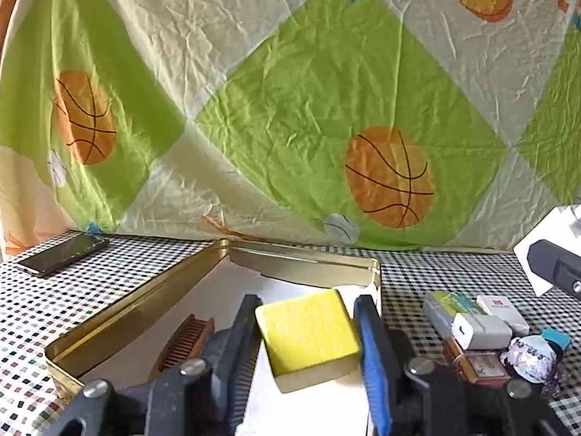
From the brown comb at (186, 345) to the yellow block at (309, 335) it is 17.3 centimetres.
The width of the yellow block is 2.8 centimetres.
The yellow block has a depth from the camera of 9.8 centimetres.
